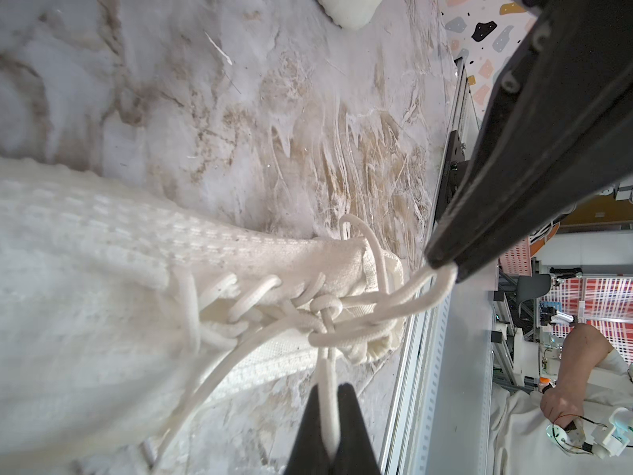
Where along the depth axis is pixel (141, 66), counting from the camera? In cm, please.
12.9 centimetres, roughly.
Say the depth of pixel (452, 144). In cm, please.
Estimated at 47.4 centimetres.
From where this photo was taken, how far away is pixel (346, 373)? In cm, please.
Looks like 22.5 centimetres.
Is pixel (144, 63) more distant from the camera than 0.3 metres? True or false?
false
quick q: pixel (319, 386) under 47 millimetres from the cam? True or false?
false
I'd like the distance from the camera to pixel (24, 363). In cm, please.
7.7 centimetres from the camera.
